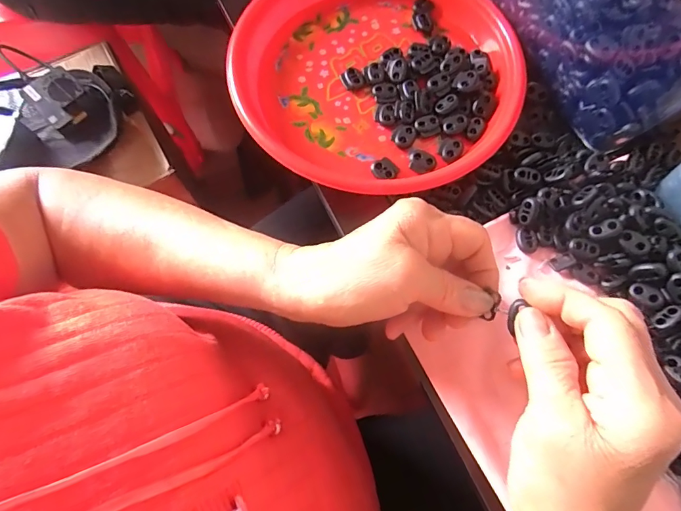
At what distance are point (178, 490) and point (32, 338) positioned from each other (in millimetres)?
98

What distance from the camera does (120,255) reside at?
0.925ft

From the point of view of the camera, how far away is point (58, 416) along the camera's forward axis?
0.182 m

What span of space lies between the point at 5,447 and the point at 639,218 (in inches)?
14.51

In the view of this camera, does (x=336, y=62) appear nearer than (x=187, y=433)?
No

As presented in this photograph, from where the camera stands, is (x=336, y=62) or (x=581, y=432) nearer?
(x=581, y=432)

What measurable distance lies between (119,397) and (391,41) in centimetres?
34.0

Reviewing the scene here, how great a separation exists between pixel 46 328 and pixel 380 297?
166 mm

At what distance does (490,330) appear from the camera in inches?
11.38

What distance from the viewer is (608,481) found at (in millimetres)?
165

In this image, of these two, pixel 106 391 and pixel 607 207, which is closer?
pixel 106 391

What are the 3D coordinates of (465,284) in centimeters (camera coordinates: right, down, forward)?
(7.5, 1.6, 24.4)

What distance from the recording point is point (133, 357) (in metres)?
0.215

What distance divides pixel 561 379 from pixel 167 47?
139.5 centimetres

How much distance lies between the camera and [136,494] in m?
0.180

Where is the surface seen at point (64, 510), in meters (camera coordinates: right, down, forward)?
(-0.105, 0.096, 0.165)

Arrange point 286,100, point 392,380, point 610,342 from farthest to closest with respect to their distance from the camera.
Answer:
point 392,380, point 286,100, point 610,342

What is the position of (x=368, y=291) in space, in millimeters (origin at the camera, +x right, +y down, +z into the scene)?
(15, 19, 221)

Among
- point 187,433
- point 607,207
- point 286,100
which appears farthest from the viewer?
point 286,100

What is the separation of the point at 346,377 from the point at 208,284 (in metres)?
0.605

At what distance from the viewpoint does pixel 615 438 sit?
0.167 metres

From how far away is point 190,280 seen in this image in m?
0.272

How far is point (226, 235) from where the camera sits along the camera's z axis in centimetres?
27.2
